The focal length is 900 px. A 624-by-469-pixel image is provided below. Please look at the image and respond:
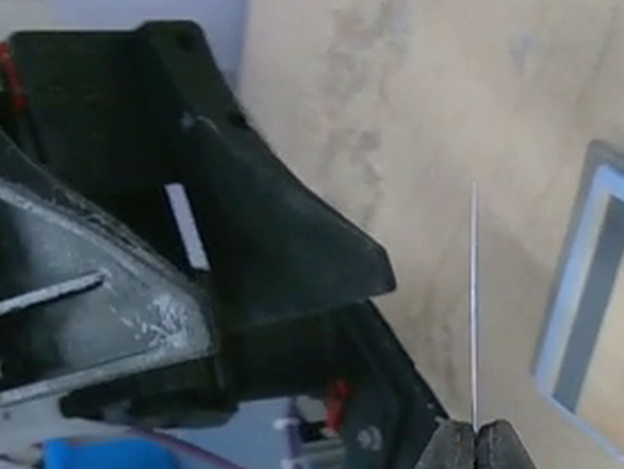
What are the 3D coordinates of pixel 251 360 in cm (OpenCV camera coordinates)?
(-3.2, 7.1, 50.6)

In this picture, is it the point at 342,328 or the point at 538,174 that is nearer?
the point at 538,174

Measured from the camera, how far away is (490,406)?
1.330ft

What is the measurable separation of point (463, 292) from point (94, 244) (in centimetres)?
23.8

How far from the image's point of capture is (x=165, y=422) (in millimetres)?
477

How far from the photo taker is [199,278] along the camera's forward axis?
0.985 feet

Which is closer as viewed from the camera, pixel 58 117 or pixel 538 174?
pixel 58 117

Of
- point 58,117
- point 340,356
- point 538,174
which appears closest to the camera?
point 58,117

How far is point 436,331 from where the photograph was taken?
451mm

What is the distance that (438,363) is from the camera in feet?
1.484

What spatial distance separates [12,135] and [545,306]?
0.677 feet

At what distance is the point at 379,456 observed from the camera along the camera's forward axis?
1.613 ft

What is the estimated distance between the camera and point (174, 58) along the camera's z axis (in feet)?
0.985

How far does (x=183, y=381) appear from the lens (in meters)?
0.465

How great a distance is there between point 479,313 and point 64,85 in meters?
0.208

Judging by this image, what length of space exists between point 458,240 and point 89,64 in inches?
7.71

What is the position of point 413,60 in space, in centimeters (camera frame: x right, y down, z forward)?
(5.2, -8.7, 46.4)

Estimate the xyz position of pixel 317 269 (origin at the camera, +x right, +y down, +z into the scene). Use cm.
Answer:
(0.2, 1.0, 26.2)

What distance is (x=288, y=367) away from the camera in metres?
0.516

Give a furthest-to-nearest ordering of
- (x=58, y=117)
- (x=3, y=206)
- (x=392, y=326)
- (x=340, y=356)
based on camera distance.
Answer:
(x=340, y=356)
(x=392, y=326)
(x=58, y=117)
(x=3, y=206)

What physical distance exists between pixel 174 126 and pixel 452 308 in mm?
190

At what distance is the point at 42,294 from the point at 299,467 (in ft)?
1.349
